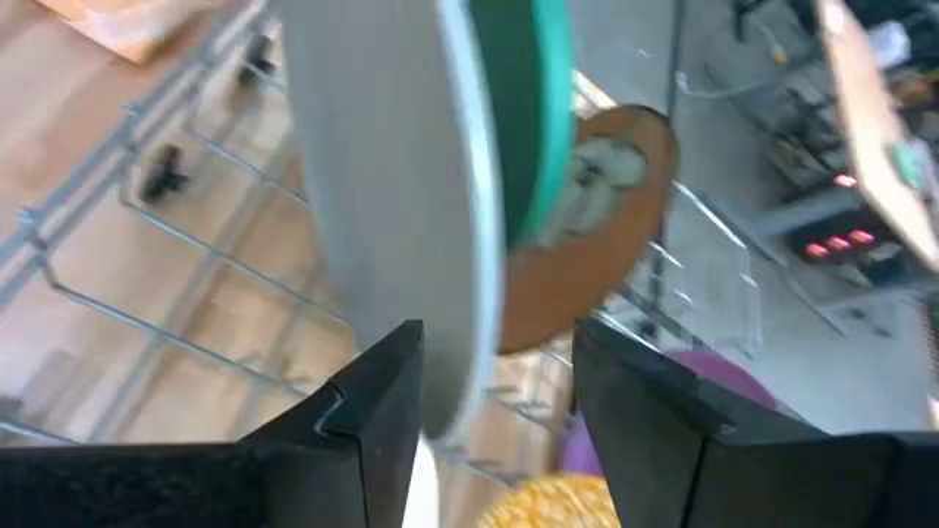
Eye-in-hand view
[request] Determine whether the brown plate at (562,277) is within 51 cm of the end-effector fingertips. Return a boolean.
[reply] True
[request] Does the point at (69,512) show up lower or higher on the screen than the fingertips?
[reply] Lower
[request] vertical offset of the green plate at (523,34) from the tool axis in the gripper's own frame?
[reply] Up by 7.6 cm
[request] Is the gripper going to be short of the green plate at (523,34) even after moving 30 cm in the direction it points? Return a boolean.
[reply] False
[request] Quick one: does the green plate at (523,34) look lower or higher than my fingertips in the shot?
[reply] Higher
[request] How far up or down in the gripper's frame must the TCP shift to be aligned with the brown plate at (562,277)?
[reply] Down by 7.0 cm
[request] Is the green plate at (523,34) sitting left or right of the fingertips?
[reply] right
